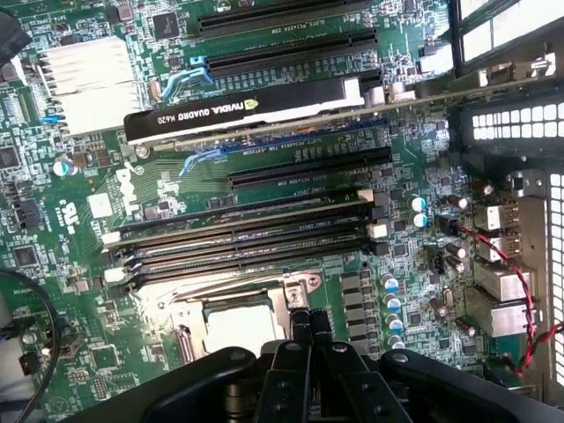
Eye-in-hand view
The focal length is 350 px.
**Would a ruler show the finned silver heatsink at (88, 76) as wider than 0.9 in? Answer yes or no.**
yes

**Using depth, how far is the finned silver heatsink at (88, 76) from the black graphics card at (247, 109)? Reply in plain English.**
The 3D distance between the finned silver heatsink at (88, 76) and the black graphics card at (247, 109) comes to 4.3 in.

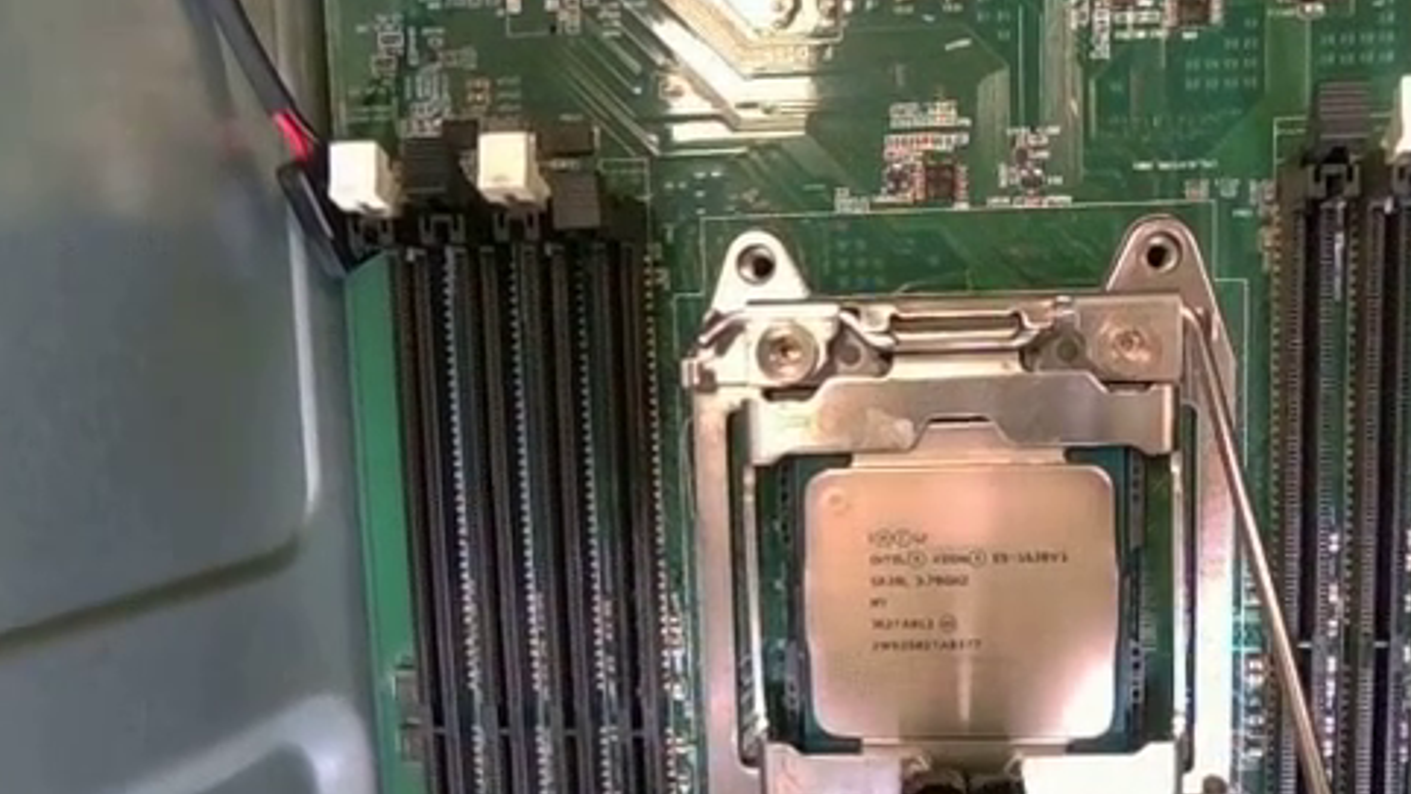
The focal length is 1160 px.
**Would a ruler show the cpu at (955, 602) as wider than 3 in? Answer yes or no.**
no

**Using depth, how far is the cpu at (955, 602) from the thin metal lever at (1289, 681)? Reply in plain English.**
The 3D distance between the cpu at (955, 602) and the thin metal lever at (1289, 681) comes to 1.9 in.

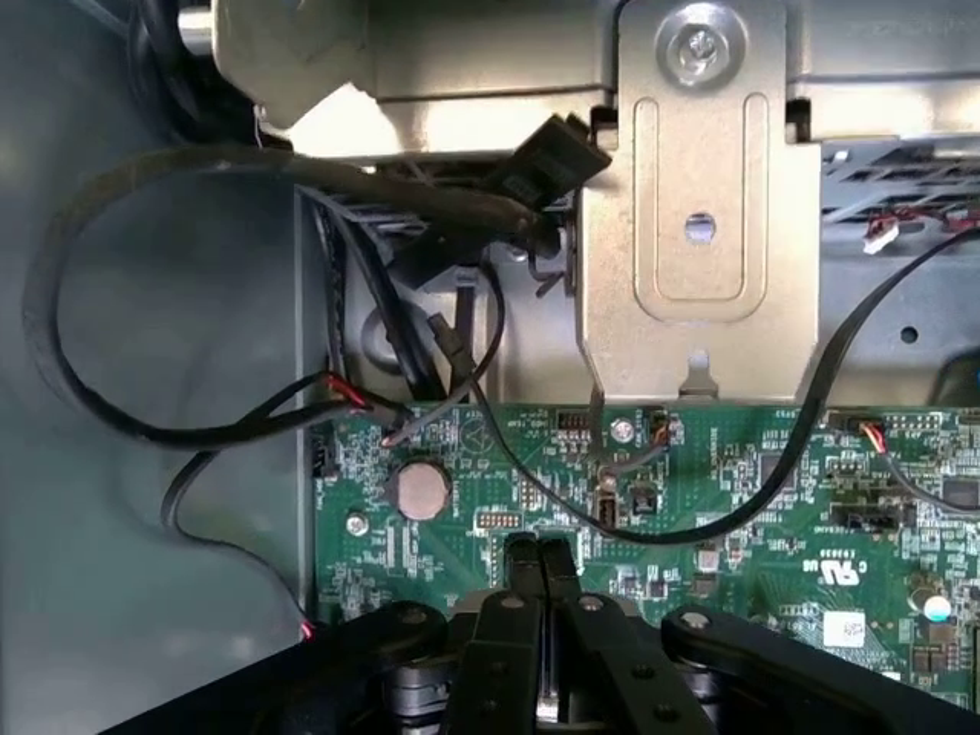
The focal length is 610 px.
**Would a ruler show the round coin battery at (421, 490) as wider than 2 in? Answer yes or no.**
no

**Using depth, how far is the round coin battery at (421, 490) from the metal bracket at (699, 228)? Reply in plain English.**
The 3D distance between the round coin battery at (421, 490) and the metal bracket at (699, 228) comes to 5.1 in.

